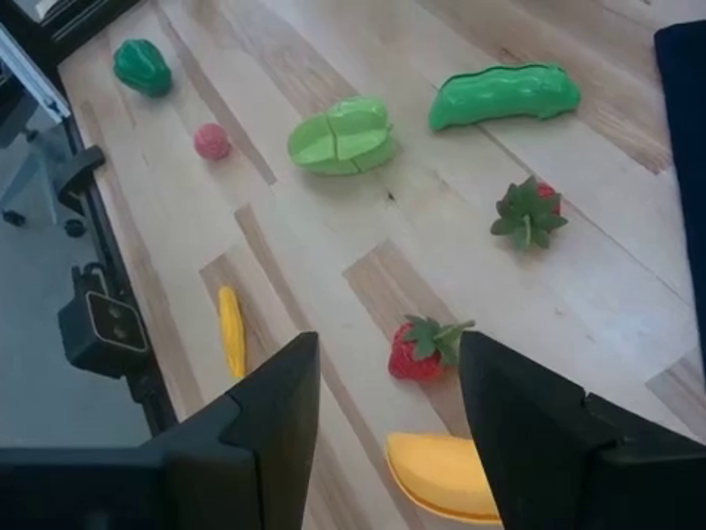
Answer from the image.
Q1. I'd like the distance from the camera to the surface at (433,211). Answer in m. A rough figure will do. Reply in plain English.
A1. In this image, the depth of the surface at (433,211) is roughly 0.31 metres.

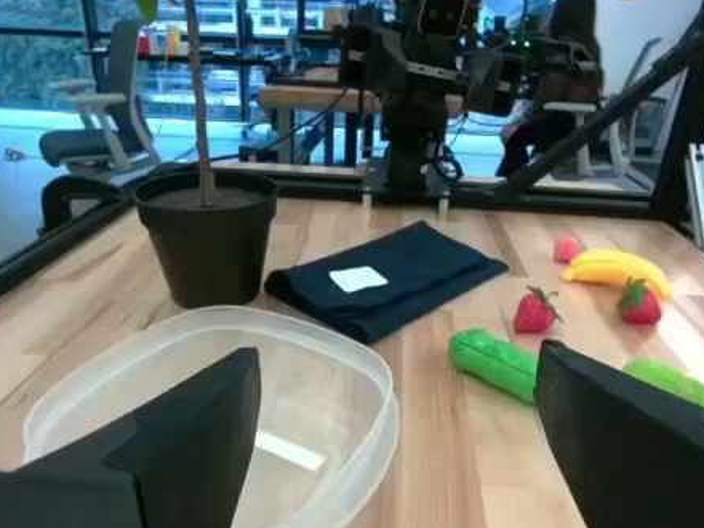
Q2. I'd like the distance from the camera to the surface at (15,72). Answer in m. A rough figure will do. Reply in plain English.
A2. In this image, the depth of the surface at (15,72) is roughly 4.39 metres.

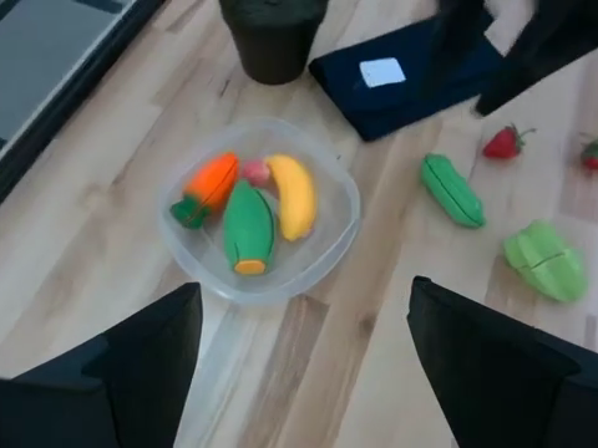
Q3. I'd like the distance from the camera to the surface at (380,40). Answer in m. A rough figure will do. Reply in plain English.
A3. In this image, the depth of the surface at (380,40) is roughly 0.52 metres.

